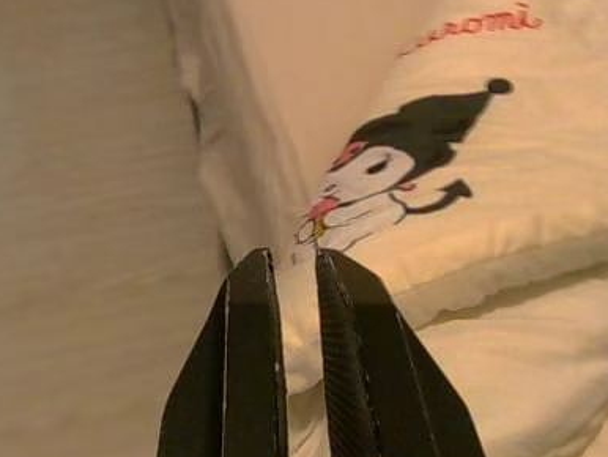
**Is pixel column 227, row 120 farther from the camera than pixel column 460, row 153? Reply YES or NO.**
YES.

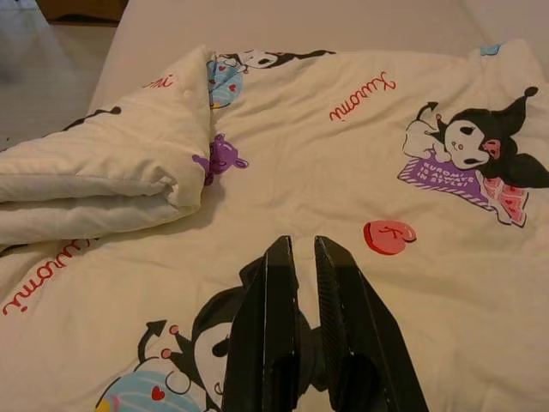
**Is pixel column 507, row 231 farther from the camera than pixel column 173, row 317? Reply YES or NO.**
YES.

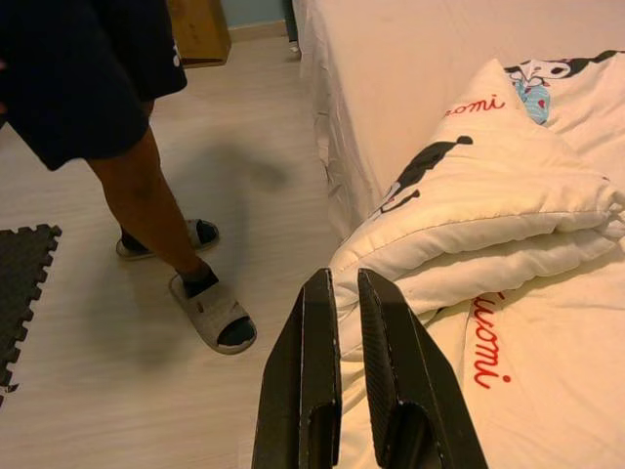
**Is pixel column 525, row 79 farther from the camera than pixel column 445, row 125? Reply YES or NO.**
YES.

